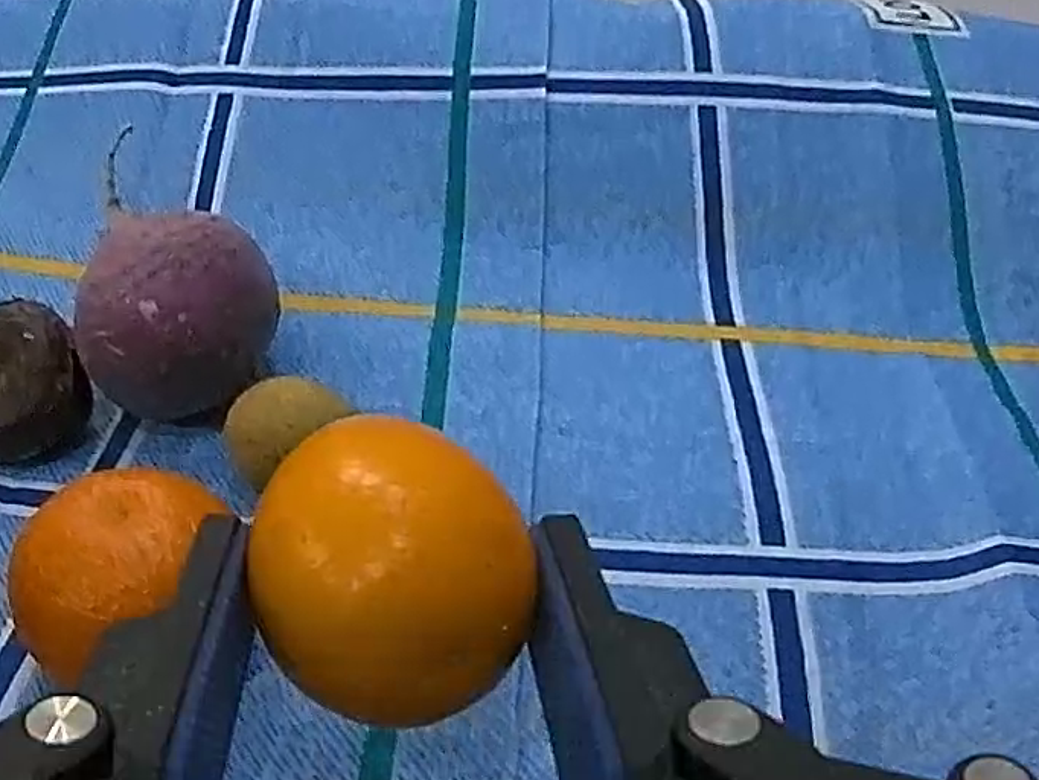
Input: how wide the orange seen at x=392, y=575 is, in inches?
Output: Roughly 1.4 inches.
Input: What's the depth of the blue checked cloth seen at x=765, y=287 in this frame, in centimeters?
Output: Roughly 24.8 centimeters.
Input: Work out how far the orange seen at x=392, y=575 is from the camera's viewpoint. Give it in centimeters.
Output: Roughly 9.9 centimeters.
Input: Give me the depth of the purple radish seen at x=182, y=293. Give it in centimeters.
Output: Roughly 20.5 centimeters.
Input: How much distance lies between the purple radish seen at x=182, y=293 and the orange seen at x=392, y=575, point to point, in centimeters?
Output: Roughly 12.0 centimeters.
